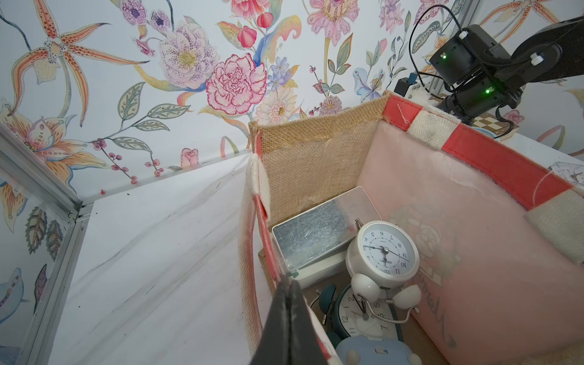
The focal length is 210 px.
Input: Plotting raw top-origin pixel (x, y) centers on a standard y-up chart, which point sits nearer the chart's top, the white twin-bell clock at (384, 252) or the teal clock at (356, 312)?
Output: The teal clock
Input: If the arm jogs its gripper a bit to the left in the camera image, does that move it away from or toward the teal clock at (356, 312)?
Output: Away from
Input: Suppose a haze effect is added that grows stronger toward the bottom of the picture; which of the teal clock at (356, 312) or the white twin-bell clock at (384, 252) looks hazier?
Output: The teal clock
